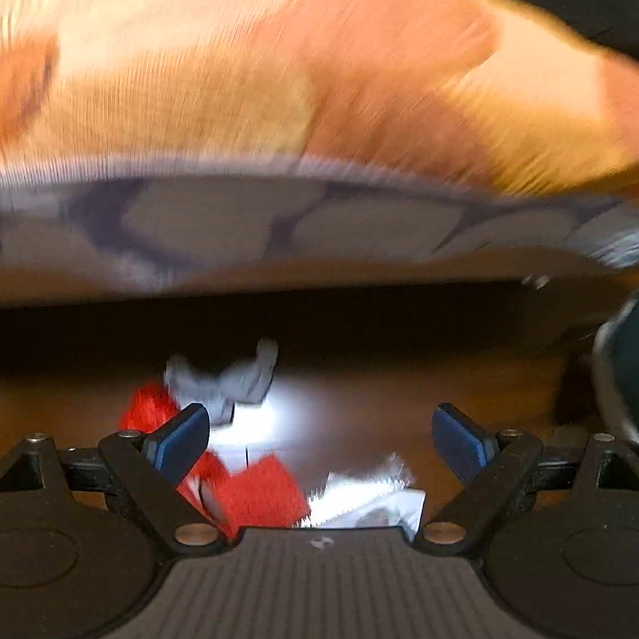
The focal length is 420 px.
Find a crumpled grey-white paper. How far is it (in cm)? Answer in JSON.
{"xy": [224, 382], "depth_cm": 46.7}
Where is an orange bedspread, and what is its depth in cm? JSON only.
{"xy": [241, 58], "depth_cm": 17.1}
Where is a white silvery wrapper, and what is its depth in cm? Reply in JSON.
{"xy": [371, 500], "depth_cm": 47.2}
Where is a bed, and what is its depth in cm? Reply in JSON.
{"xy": [325, 141], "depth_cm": 19.1}
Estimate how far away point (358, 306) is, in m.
0.554
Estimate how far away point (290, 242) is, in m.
0.265
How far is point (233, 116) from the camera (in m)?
0.178
